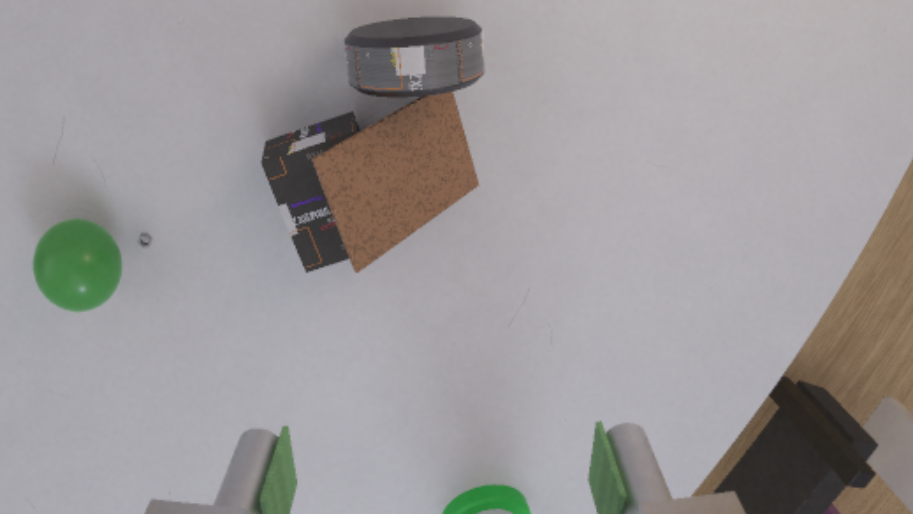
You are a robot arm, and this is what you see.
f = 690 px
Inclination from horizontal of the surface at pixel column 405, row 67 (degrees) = 15°
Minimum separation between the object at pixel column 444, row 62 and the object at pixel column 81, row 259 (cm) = 20 cm
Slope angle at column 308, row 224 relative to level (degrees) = 0°
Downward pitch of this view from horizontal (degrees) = 60°
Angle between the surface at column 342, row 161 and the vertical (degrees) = 55°
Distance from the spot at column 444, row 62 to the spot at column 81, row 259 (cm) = 27 cm
